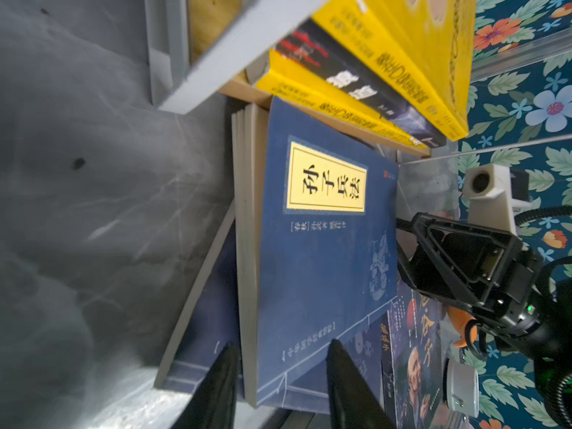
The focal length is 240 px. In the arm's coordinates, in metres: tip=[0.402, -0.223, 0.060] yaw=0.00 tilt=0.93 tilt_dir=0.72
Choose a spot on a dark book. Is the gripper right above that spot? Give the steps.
Dark book: at (309, 45)
Going straight down, the gripper lands at: (256, 343)
Gap right in the picture ~ -0.009 m, after correcting for the viewing angle (in raw pixels, the point is right of the landing spot)
Gap up in the picture ~ 0.104 m
Picture right, in the arm's axes = (cos(yaw), sin(yaw)) = (cos(0.00), sin(0.00)) = (1.000, 0.000)
Picture up, in the arm's axes = (-sin(yaw), cos(yaw)) = (0.000, 1.000)
Move = gap right * picture right + gap up * picture up = -0.009 * (1.000, 0.000) + 0.104 * (0.000, 1.000) = (-0.009, 0.104) m
Goal = tip + move = (0.402, -0.223) + (-0.009, 0.104) = (0.393, -0.119) m
Distance to move = sqrt((-0.009)**2 + 0.104**2) = 0.104 m
Lined up (within 0.02 m)? 0.104 >= 0.02, so no
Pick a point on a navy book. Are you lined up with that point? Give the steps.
Navy book: at (325, 291)
Going straight down, the gripper lands at: (256, 343)
Gap right in the picture ~ 0.054 m
Gap up in the picture ~ 0.014 m
Picture right, in the arm's axes = (cos(yaw), sin(yaw)) = (cos(0.00), sin(0.00)) = (1.000, 0.000)
Picture up, in the arm's axes = (-sin(yaw), cos(yaw)) = (0.000, 1.000)
Move = gap right * picture right + gap up * picture up = 0.054 * (1.000, 0.000) + 0.014 * (0.000, 1.000) = (0.054, 0.014) m
Goal = tip + move = (0.402, -0.223) + (0.054, 0.014) = (0.456, -0.209) m
Distance to move = sqrt(0.054**2 + 0.014**2) = 0.056 m
Lined up (within 0.02 m)? 0.056 >= 0.02, so no
